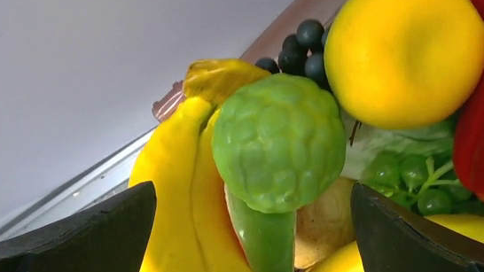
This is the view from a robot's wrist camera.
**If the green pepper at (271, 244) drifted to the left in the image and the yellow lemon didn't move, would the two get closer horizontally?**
no

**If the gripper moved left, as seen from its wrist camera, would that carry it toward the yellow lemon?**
no

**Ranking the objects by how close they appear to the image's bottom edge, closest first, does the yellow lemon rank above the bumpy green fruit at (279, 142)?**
no

